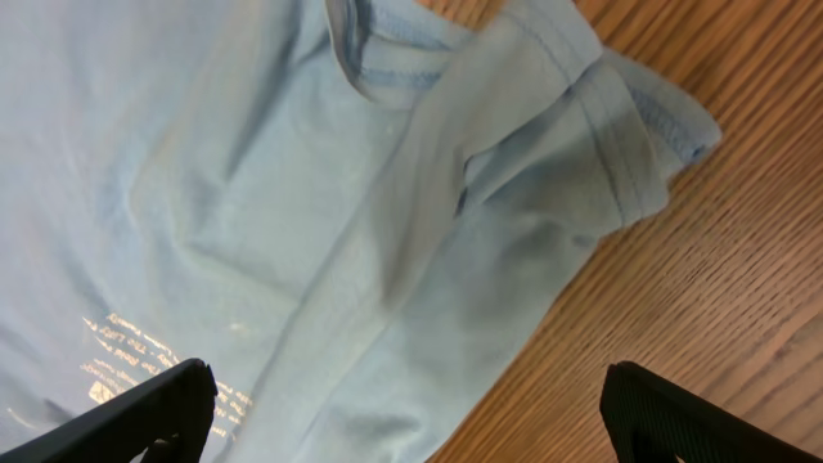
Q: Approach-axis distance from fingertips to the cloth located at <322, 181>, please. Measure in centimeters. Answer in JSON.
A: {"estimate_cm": 11.6}
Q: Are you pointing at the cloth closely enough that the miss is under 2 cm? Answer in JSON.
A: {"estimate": false}
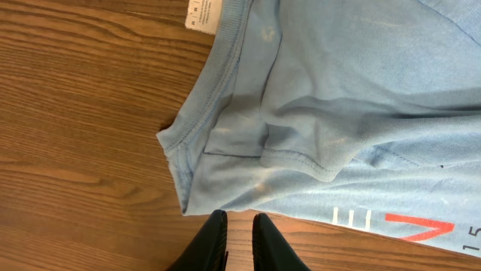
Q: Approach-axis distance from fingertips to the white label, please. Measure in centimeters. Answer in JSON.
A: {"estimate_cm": 11.6}
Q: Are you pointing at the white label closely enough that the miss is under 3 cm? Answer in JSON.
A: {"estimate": false}
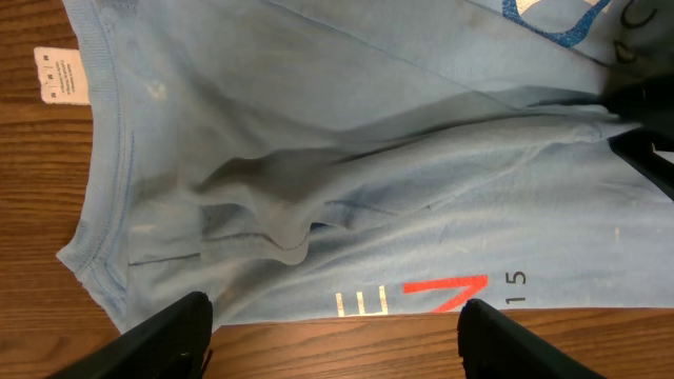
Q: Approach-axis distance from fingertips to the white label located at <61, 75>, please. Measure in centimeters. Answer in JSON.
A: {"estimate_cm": 10.6}
